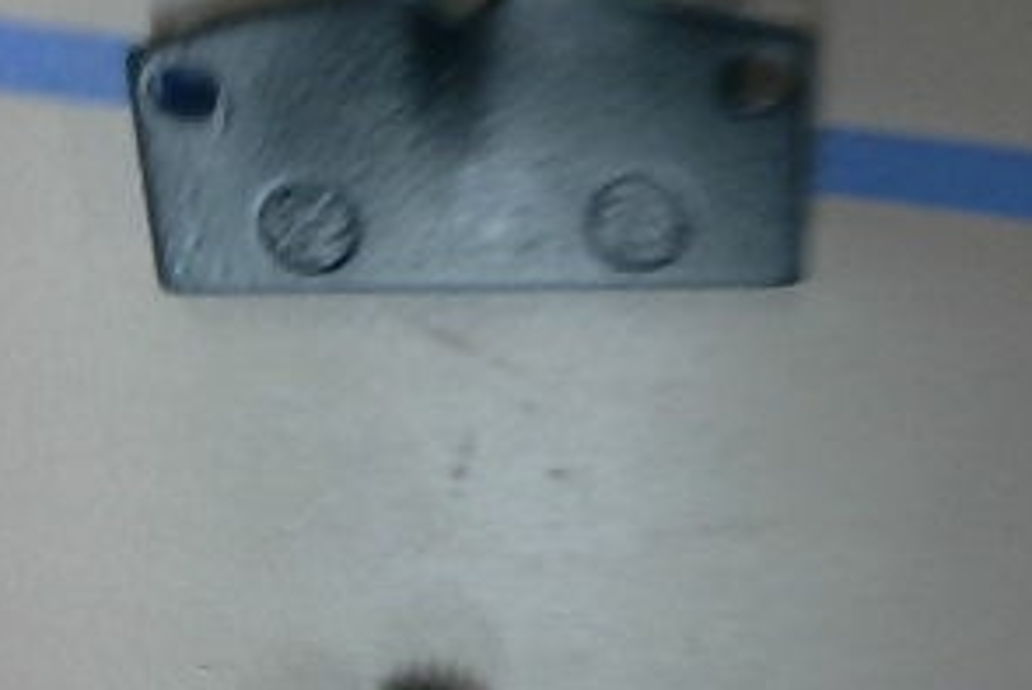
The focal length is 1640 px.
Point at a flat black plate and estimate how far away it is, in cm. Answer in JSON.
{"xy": [474, 131], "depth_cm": 19.3}
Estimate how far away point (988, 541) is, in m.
0.229
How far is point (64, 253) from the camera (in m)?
0.210
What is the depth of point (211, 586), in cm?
23.7
